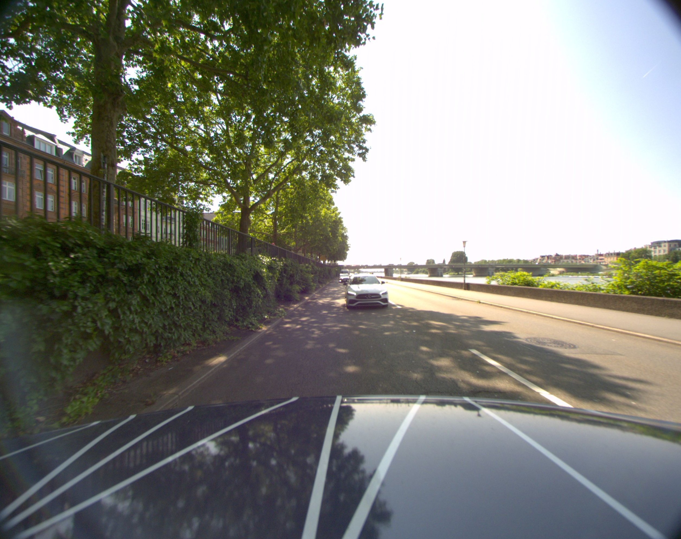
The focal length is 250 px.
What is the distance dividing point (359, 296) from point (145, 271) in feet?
27.5

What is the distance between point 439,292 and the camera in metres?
19.5

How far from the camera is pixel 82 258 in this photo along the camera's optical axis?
9.23 ft

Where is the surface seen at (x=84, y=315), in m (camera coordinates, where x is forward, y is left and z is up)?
(2.59, 2.71, -0.49)

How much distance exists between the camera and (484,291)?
56.4ft

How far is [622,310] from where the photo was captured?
8.77 metres

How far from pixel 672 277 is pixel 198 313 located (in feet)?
46.7

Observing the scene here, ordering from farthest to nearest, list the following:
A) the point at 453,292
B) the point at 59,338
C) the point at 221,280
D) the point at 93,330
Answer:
the point at 453,292, the point at 221,280, the point at 93,330, the point at 59,338

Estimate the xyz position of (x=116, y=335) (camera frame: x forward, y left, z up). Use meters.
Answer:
(3.33, 3.04, -0.90)

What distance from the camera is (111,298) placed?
3.14 meters

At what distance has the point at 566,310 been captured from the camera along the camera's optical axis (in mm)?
9962

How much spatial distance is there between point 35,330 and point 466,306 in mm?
13332

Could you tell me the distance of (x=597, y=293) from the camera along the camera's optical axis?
425 inches

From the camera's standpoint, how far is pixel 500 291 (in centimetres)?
1560

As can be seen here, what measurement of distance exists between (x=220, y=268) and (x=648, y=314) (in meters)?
13.2

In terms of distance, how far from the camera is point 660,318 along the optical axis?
772cm

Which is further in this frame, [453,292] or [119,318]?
[453,292]

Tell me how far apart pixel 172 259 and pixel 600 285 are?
16.1m

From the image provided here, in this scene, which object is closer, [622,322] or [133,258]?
[133,258]

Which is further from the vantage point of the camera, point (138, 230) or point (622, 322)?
point (622, 322)

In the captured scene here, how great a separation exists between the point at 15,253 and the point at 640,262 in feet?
48.6

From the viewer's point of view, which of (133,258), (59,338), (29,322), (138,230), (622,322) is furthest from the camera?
(622,322)

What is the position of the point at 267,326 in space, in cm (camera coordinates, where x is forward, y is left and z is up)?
(732, 217, -169)
